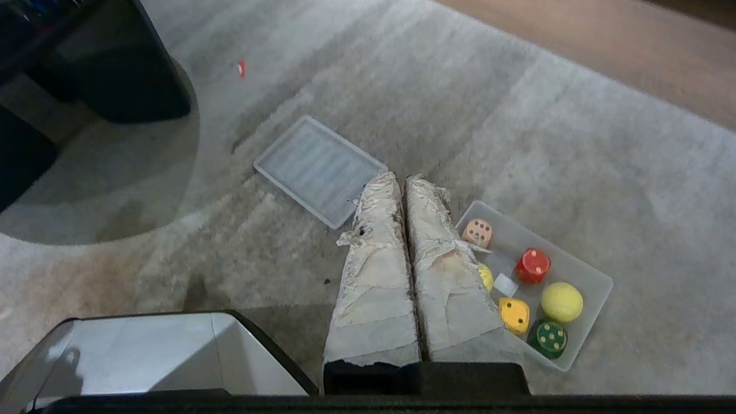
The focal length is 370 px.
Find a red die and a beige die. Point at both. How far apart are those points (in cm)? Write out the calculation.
Red die: at (533, 265), depth: about 64.4 cm
Beige die: at (477, 232), depth: about 68.4 cm
Difference across the image: about 10.4 cm
Depth difference = 68.4 - 64.4 = 4.0 cm
Total distance = sqrt(difference across the image^2 + depth difference^2) = sqrt(10.4^2 + 4.0^2) = 11.1 cm
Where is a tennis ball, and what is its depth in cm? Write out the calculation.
Position in the image: (561, 302)
Edges: (553, 319), (571, 285)
Size in pixels = sqrt((571 - 553)^2 + (319 - 285)^2) = 38 px
Actual size: about 6.5 cm
Distance = focal length * actual size / size in pixels = 370 * 6.5 / 38 = 63.3 cm
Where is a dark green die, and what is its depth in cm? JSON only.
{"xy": [548, 338], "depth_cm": 59.3}
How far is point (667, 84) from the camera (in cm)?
85.8
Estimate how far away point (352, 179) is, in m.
0.824
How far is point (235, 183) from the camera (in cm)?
85.6
